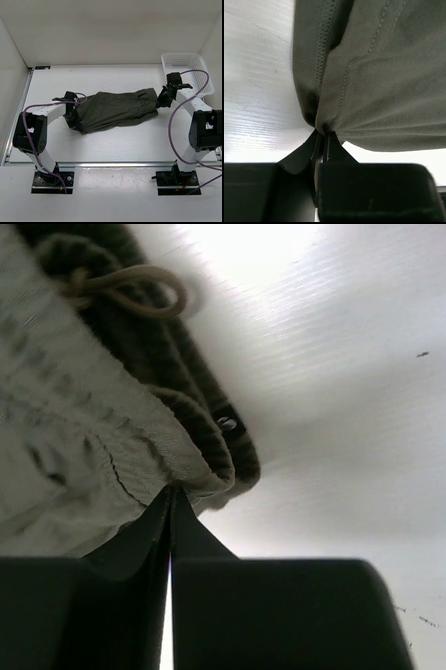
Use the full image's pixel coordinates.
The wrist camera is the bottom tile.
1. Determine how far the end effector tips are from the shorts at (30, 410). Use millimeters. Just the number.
101
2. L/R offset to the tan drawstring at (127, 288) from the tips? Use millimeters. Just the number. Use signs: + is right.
-23
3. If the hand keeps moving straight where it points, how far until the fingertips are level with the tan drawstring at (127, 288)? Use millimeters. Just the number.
89
